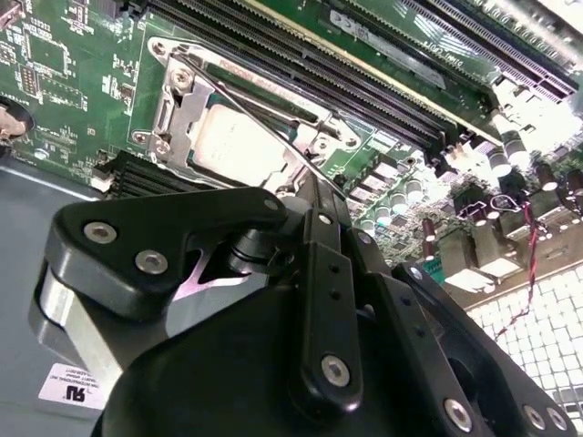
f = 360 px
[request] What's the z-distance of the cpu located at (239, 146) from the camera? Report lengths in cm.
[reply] approximately 17.5 centimeters
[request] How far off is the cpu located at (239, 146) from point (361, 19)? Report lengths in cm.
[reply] approximately 7.9 centimeters
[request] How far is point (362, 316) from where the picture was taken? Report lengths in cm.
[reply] approximately 9.1 centimeters
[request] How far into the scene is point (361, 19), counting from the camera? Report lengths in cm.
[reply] approximately 12.5 centimeters
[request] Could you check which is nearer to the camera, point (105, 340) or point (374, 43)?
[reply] point (105, 340)
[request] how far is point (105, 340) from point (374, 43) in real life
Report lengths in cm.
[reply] approximately 11.5 centimeters
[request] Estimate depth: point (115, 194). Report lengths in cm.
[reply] approximately 21.0 centimeters
